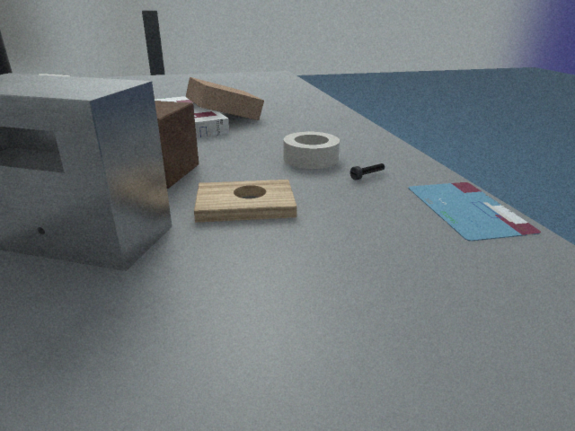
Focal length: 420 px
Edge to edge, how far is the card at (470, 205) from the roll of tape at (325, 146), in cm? 7.5
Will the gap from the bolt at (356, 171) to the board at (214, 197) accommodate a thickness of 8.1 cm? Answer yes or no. No
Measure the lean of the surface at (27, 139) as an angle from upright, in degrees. 0
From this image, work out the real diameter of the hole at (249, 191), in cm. 2.4
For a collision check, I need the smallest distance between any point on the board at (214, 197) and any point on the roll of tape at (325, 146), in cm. 4.8
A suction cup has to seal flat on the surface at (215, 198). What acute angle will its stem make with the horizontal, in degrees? 90
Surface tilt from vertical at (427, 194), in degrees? 90
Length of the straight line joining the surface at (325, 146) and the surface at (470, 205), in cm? 12.9
